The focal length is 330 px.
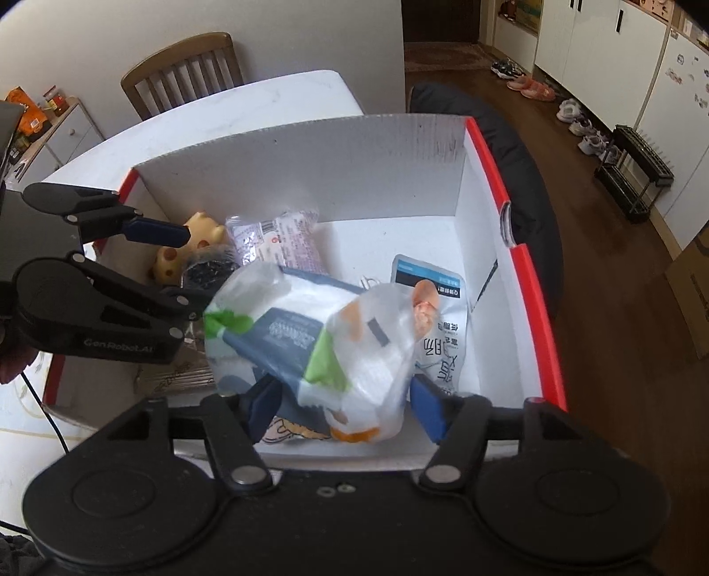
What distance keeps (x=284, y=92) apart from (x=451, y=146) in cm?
36.8

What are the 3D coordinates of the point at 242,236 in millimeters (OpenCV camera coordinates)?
(-84, -53, 250)

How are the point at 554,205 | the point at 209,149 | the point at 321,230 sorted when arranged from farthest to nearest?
the point at 554,205 → the point at 321,230 → the point at 209,149

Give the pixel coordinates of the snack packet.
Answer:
(443, 319)

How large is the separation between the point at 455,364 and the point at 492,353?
3.9 centimetres

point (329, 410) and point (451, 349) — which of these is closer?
point (329, 410)

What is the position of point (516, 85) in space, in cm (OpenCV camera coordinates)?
(115.2, -148.7, 168.2)

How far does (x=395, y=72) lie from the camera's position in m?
1.058

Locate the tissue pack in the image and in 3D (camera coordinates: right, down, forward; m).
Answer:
(310, 336), at (-0.015, 0.013, 0.128)

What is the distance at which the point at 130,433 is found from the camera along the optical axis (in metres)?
0.067

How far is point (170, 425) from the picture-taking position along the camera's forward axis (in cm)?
7.4

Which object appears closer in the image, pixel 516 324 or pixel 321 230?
pixel 516 324

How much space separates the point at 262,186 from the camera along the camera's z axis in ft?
0.852

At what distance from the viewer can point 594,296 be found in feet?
3.247

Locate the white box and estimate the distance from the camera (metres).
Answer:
[310,177], 0.253 metres

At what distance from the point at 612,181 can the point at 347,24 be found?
1.412m

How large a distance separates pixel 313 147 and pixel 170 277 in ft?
0.504

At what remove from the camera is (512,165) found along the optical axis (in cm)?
26.0

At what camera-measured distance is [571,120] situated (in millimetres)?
1452

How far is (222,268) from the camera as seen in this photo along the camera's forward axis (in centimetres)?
23.0
